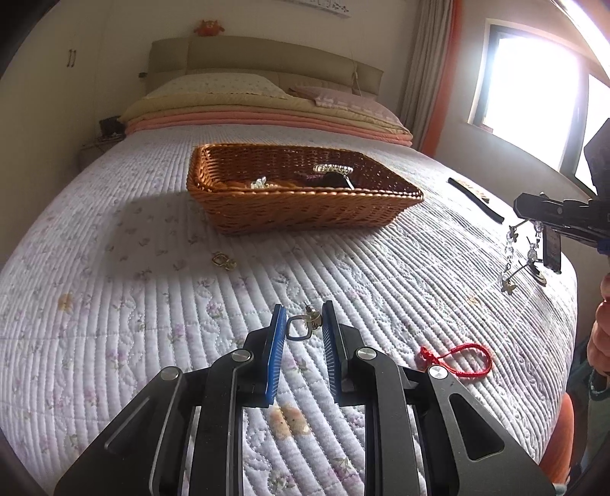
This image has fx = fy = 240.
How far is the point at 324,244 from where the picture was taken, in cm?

approx. 25.6 centimeters

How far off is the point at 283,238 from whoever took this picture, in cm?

approx. 25.2 centimeters

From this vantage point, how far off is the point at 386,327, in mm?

approx. 178 millimeters

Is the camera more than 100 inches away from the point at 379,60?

no

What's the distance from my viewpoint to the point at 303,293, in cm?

approx. 19.5 centimeters

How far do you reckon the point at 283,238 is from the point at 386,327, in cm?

approx. 14.0 centimeters

